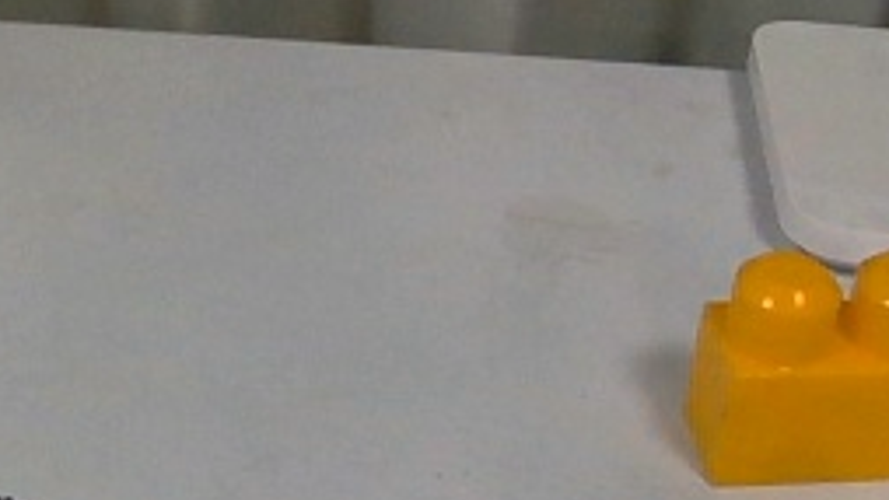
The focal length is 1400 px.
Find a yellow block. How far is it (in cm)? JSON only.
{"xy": [820, 386], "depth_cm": 35.4}
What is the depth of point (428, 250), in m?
0.463
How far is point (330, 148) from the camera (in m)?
0.517
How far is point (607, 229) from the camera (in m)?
0.478
